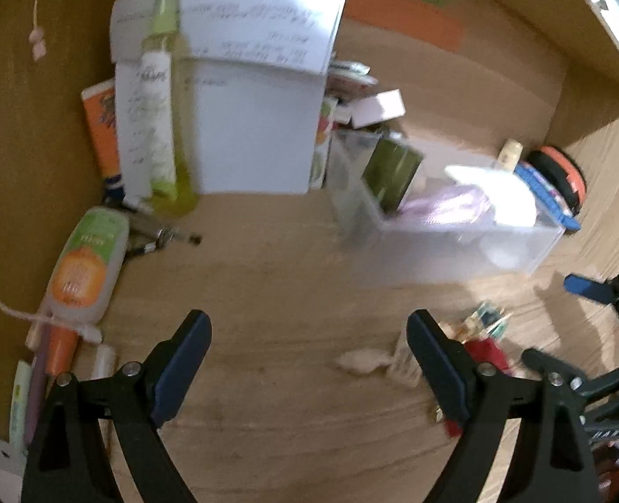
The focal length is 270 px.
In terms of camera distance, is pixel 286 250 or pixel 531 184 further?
pixel 531 184

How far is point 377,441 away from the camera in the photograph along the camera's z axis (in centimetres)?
13.1

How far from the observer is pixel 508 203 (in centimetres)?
22.1

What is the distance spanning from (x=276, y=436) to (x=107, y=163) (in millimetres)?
285

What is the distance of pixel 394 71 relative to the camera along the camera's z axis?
1.043ft

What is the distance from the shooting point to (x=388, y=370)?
0.158 meters

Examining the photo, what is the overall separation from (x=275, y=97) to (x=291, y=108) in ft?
0.062

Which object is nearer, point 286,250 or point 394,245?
point 394,245

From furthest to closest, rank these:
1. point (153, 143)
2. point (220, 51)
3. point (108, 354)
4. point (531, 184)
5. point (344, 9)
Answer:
point (531, 184), point (344, 9), point (153, 143), point (220, 51), point (108, 354)

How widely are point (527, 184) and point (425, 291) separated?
378 mm

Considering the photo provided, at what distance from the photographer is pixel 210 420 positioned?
0.128m

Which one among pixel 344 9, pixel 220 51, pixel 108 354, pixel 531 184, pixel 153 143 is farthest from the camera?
pixel 531 184

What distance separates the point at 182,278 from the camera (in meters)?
0.197

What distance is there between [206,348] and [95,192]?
0.230m

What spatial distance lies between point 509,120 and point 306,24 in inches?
18.45

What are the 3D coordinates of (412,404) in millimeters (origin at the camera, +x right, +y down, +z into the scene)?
(68, 102, 149)

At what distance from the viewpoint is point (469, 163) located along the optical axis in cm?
31.5

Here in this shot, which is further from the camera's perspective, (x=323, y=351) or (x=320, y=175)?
(x=320, y=175)

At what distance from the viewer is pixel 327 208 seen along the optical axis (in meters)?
0.291

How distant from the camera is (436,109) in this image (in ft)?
1.195

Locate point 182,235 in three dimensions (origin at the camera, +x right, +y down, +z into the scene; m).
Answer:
(-0.113, -0.014, 0.223)

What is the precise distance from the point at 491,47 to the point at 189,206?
51.9 cm

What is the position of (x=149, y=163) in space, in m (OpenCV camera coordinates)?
(-0.146, -0.079, 0.207)
